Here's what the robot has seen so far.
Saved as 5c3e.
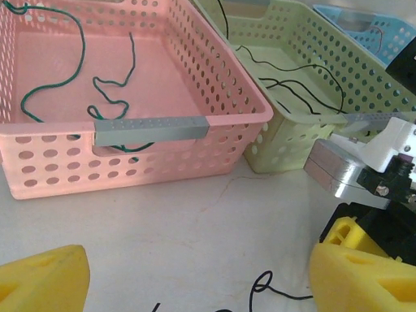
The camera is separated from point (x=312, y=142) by 30.3 cm.
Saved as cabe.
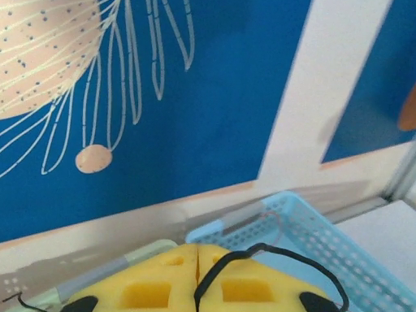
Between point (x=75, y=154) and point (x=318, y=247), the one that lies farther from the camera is point (x=318, y=247).
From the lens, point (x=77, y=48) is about 24.6 cm away.
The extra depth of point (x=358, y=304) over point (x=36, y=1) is 25.0 cm.
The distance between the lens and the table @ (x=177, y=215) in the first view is 26.8 cm.
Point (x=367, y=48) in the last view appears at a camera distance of 41.1 cm.
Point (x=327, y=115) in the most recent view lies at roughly 45.9 cm from the camera.
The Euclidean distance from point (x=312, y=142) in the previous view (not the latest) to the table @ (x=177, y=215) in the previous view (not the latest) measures 14.2 cm.
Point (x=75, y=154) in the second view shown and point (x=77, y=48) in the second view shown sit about 10.5 cm from each other.
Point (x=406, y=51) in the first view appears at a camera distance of 21.0 cm.
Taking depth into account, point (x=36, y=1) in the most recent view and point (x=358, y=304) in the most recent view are 52.3 cm apart.
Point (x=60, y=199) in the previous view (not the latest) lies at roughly 24.8 cm from the camera.
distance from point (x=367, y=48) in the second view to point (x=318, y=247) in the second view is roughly 29.4 cm
